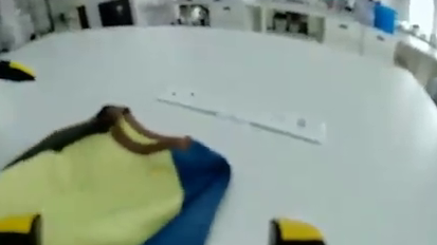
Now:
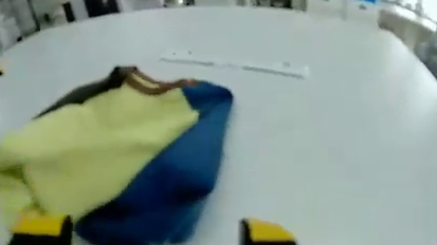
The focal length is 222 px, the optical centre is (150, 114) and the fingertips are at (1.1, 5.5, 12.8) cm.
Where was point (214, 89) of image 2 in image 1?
[209, 159]
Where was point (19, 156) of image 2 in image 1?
out of view
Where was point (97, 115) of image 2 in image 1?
[74, 173]
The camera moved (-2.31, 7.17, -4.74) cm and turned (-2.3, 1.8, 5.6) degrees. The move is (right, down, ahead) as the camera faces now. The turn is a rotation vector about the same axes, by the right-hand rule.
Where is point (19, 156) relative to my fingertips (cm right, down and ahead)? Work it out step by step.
In image 1: out of view, so can't triangulate
Estimated depth ≈ 20.4 cm
Right of the camera ≈ -14.0 cm
Down from the camera ≈ 4.5 cm
Offset = (right, down, depth) − fingertips = (-14.0, 4.5, 20.4) − (1.1, 5.5, 12.8) = (-15.1, -1.0, 7.6) cm
Between the fingers? no
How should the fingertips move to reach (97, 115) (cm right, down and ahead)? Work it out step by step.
In image 1: (74, 173)
Lens distortion: small
With the camera's turn undone = (74, 173) rotated by (2.3, -1.8, -5.6) degrees = (73, 172)
Disparity in y = 172 − 115 = 57 px
Pixels from centre = 172 − 114 = 58 px
Depth = (focal length × move down − pixels from centre × move ahead) ÷ disparity = (222 × 7.17 − 58 × (-4.74)) ÷ 57 = (1591.74 − (-274.92)) ÷ 57 = 1866.66 ÷ 57 = 32.7 cm
Right of the camera = (x − centre x) × depth ÷ focal length = (97 − 150) × 32.7 ÷ 222 = -7.8 cm
Down from the camera = (y − centre y) × depth ÷ focal length = (115 − 114) × 32.7 ÷ 222 = 0.1 cm
Offset = (right, down, depth) − fingertips = (-7.8, 0.1, 32.7) − (1.1, 5.5, 12.8) = (-8.9, -5.4, 19.9) cm
Between the fingers? no
